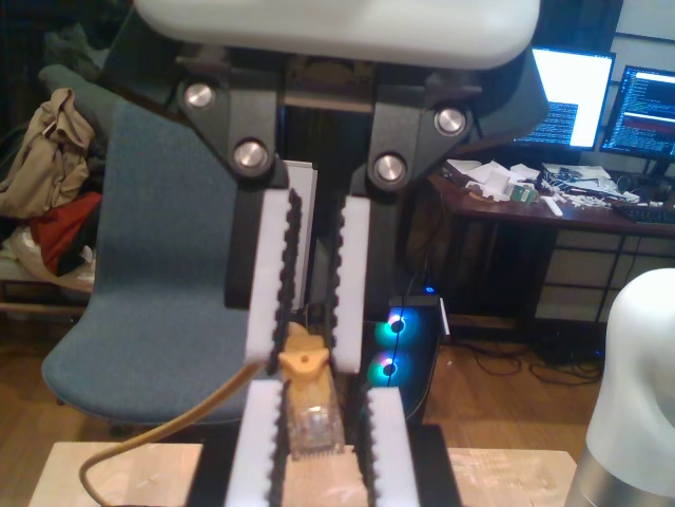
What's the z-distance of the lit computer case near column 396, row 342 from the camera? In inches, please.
68.9 inches.
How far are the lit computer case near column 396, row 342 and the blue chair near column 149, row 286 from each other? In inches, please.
26.2 inches.
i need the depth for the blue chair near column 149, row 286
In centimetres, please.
152.2 centimetres.
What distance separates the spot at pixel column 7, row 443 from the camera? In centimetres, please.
164.1 centimetres.
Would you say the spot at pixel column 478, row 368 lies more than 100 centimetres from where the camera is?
Yes.
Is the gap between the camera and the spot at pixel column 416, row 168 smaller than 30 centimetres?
Yes.
